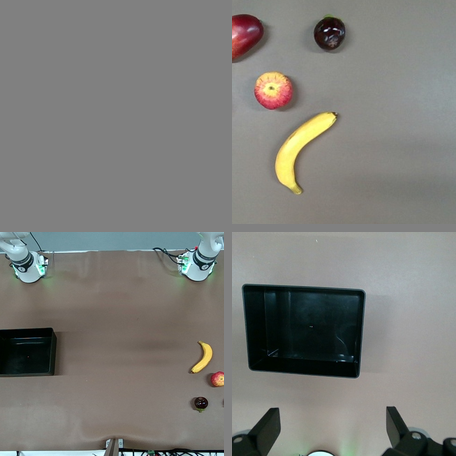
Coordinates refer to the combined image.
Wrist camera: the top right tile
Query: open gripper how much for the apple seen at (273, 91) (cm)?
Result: 7.1cm
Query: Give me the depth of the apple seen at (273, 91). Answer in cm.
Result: 51.1cm
